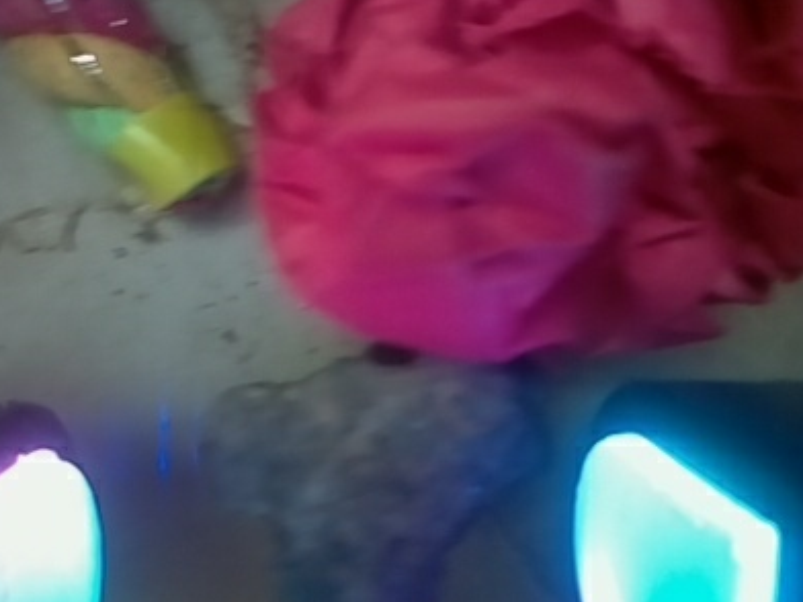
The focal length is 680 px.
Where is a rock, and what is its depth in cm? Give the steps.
Pixel: (371, 461)
Edge pixels: (278, 555), (539, 428)
Span in the image = √((539 − 278)² + (555 − 428)²) = 290 px
Actual span ≈ 2.9 cm
Depth = focal length × actual span ÷ span in the image = 680 × 2.9 ÷ 290 = 6.8 cm
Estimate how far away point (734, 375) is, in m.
0.094
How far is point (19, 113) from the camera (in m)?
0.094
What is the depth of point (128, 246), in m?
0.094
